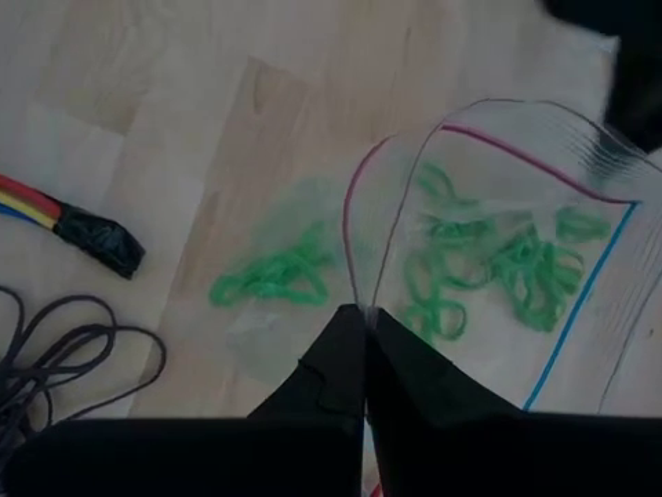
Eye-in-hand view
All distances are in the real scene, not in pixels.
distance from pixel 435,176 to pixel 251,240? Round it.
13 cm
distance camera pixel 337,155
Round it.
26 cm
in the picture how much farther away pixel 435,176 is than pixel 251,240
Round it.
5 cm
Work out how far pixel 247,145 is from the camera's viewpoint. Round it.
24 cm
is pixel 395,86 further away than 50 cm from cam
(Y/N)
N
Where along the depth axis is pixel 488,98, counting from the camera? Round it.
31 cm
